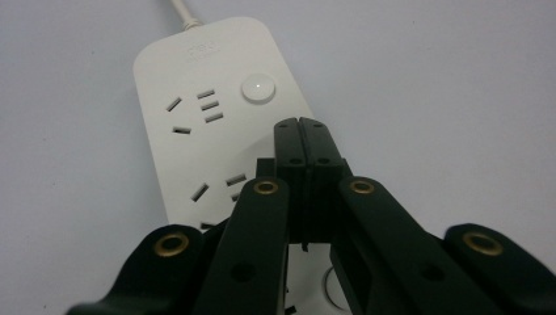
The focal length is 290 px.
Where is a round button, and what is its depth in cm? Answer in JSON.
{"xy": [257, 89], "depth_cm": 12.6}
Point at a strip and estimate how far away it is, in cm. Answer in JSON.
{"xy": [190, 143], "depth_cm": 11.7}
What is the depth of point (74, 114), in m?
0.161
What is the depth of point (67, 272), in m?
0.127
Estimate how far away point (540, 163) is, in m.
0.140
